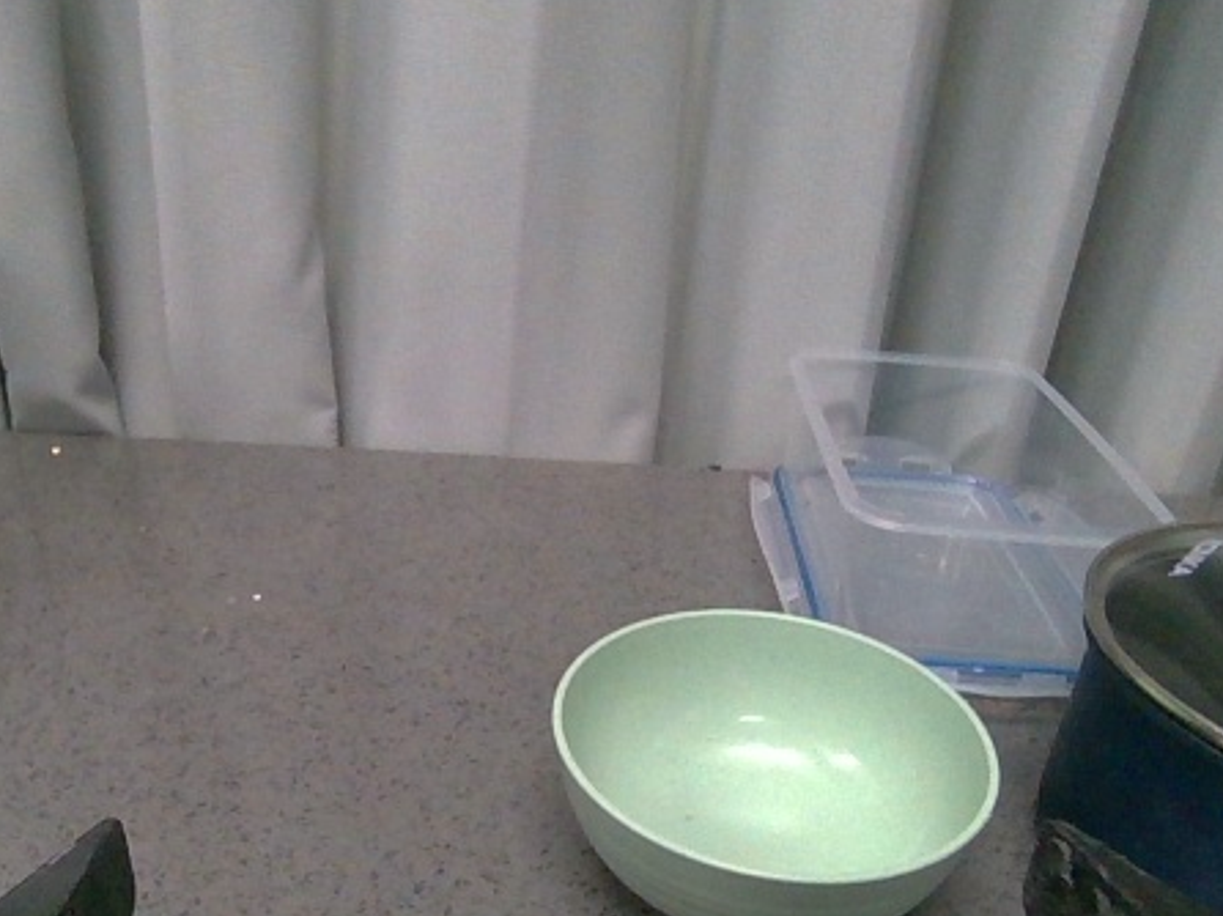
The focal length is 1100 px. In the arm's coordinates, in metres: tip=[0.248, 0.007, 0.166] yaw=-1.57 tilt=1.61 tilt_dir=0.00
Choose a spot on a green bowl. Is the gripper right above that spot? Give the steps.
Green bowl: at (774, 774)
Spot straight below the gripper: below the picture
Error right in the picture ≈ 0.100 m
Error up in the picture ≈ 0.245 m
Picture right, in the arm's axes = (cos(yaw), sin(yaw)) = (cos(-1.57), sin(-1.57)) = (0.001, -1.000)
Picture up, in the arm's axes = (-sin(yaw), cos(yaw)) = (1.000, 0.001)
Move = error right × picture right + error up × picture up = 0.100 × (0.001, -1.000) + 0.245 × (1.000, 0.001) = (0.245, -0.100) m
New position = tip + move = (0.248, 0.007) + (0.245, -0.100) = (0.493, -0.093) m
Distance to move = √(0.245² + (-0.100)²) = 0.265 m
Lined up (within 0.02 m)? 0.265 ≥ 0.02, so no
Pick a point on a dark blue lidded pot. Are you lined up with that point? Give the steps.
Dark blue lidded pot: at (1221, 728)
Spot straight below the gripper: below the picture
Error right in the picture ≈ 0.191 m
Error up in the picture ≈ 0.163 m
Picture right, in the arm's axes = (cos(yaw), sin(yaw)) = (cos(-1.57), sin(-1.57)) = (0.001, -1.000)
Picture up, in the arm's axes = (-sin(yaw), cos(yaw)) = (1.000, 0.001)
Move = error right × picture right + error up × picture up = 0.191 × (0.001, -1.000) + 0.163 × (1.000, 0.001) = (0.163, -0.191) m
New position = tip + move = (0.248, 0.007) + (0.163, -0.191) = (0.411, -0.184) m
Distance to move = √(0.163² + (-0.191)²) = 0.251 m
Lined up (within 0.02 m)? 0.251 ≥ 0.02, so no
